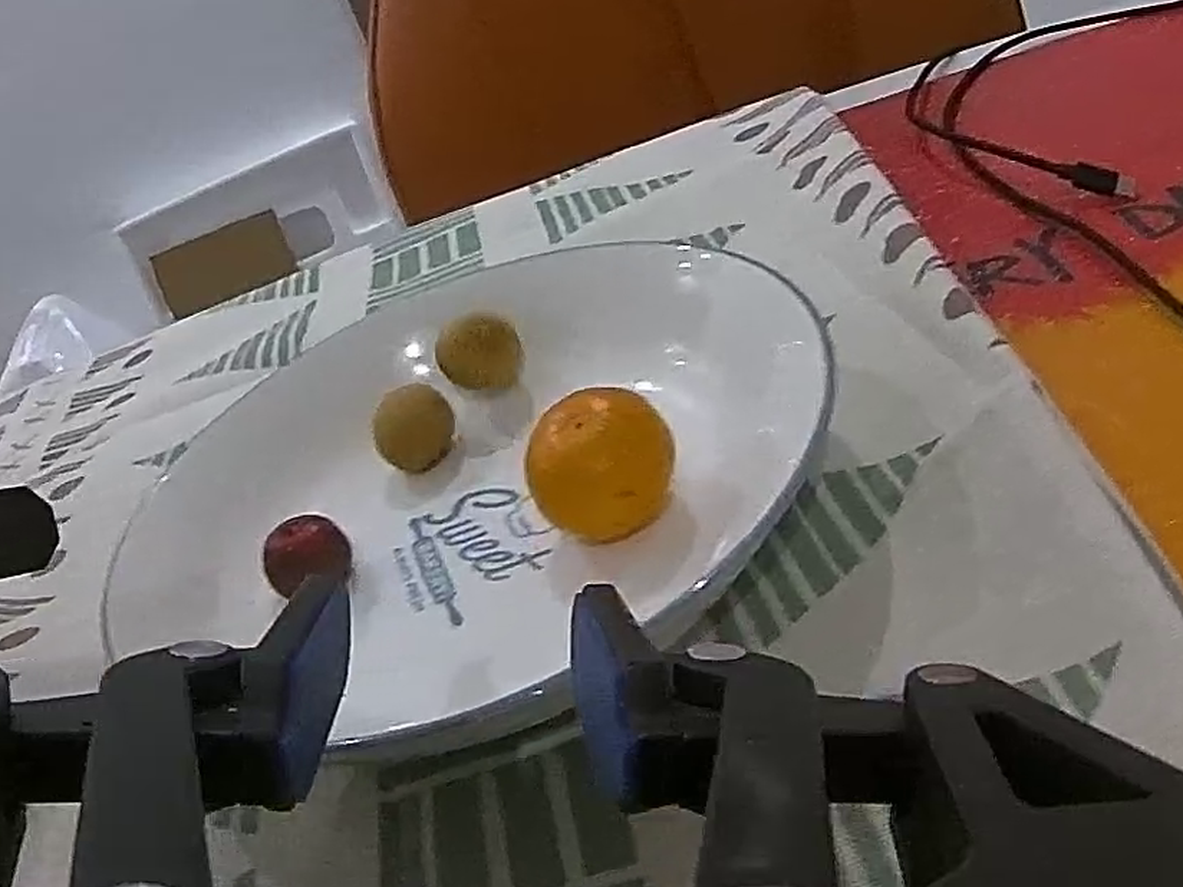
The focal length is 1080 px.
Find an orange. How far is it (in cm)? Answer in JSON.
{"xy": [603, 452], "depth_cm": 26.2}
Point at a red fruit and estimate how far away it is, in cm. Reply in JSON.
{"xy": [307, 543], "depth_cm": 29.9}
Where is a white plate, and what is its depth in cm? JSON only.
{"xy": [467, 582], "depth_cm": 28.2}
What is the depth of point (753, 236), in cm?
38.6
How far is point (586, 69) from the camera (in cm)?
73.9
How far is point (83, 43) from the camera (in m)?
1.67
